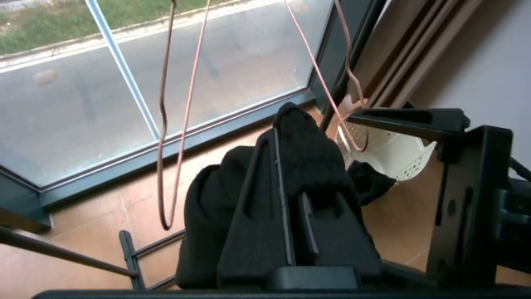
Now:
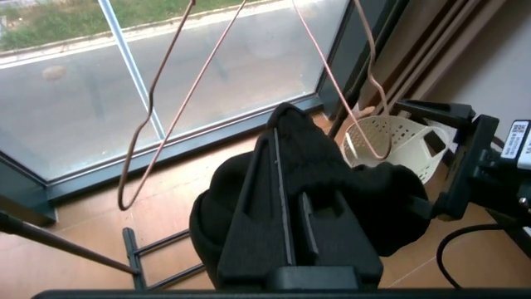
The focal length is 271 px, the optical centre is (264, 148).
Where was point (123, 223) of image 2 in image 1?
[119, 225]
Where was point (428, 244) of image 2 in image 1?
[421, 234]
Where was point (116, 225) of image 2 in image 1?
[112, 228]
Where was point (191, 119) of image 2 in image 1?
[185, 119]
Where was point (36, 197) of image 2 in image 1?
[29, 204]
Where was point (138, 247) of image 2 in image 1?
[136, 250]
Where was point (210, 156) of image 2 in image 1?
[204, 155]
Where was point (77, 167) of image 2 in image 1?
[72, 171]
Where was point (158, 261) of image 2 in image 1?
[156, 262]
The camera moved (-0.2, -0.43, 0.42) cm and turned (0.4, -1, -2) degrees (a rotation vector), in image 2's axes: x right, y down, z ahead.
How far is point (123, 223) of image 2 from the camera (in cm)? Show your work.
Match in image 1: (119, 225)
Lens distortion: small
With the camera's turn undone = (119, 225) rotated by (-0.4, 1, 2) degrees = (122, 221)
Disparity in y = 221 − 223 = -2 px, too small to triangulate
Depth ≈ 106.6 cm
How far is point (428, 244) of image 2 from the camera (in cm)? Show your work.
Match in image 1: (421, 234)
Lens distortion: small
With the camera's turn undone = (421, 234) rotated by (-0.4, 1, 2) degrees = (425, 243)
Disparity in x = 425 − 428 = -3 px, too small to triangulate
Depth ≈ 117.2 cm
